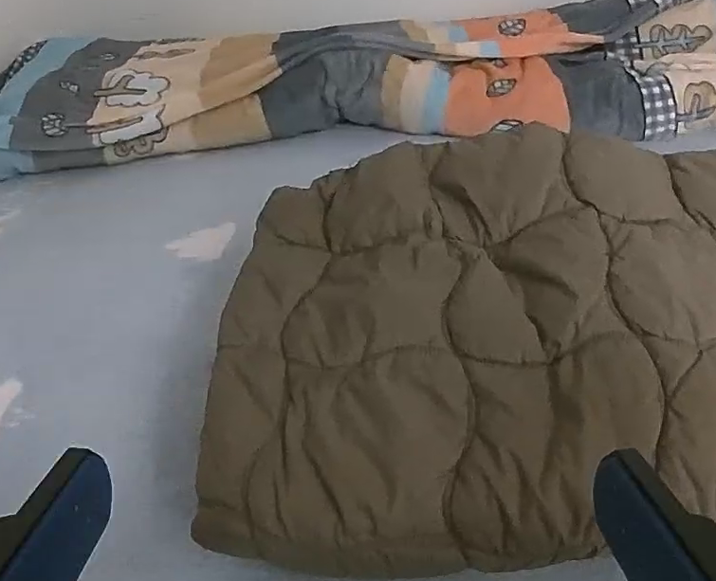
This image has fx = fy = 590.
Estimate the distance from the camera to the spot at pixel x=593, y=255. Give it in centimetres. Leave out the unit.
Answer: 31.9
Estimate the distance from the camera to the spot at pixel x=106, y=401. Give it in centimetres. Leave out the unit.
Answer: 41.5
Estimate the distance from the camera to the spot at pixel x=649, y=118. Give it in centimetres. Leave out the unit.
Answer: 74.4
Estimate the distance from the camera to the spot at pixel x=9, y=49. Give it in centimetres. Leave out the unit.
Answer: 104.7
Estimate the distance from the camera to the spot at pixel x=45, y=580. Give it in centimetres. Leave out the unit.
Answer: 7.6
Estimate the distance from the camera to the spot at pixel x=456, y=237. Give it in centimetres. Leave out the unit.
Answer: 36.2
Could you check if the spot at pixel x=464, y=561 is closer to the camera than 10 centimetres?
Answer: no
